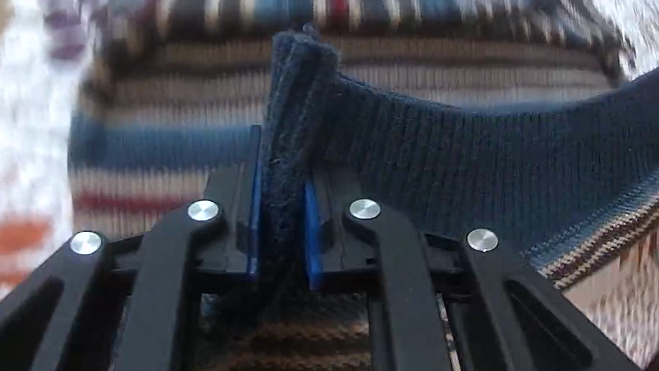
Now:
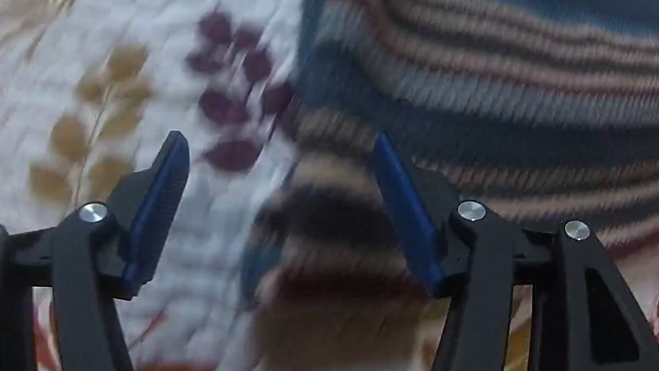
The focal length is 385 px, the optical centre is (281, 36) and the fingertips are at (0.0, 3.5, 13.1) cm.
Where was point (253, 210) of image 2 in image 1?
[77, 85]
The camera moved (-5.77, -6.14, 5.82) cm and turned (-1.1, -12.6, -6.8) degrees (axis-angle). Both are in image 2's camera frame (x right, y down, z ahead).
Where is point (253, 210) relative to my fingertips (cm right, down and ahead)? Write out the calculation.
In image 1: (77, 85)
Lens distortion: large, but it has little effect on this depth
Without the rotation = (77, 85) rotated by (1.1, 12.6, 6.8) degrees = (172, 56)
Disparity in y = 56 − 210 = -154 px
Pixels from centre = 56 − 36 = 20 px
Depth = (focal length × move down − pixels from centre × move ahead) ÷ disparity = (385 × (-6.14) − 20 × 5.82) ÷ (-154) = (-2363.9 − 116.4) ÷ (-154) = -2480.3 ÷ (-154) = 16.1 cm
Right of the camera ≈ -1.3 cm
Down from the camera ≈ 7.9 cm
From the fingertips = (right, down, depth) − fingertips = (-1.3, 7.9, 16.1) − (0.0, 3.5, 13.1) = (-1.3, 4.4, 3.0) cm
Between the fingers? no
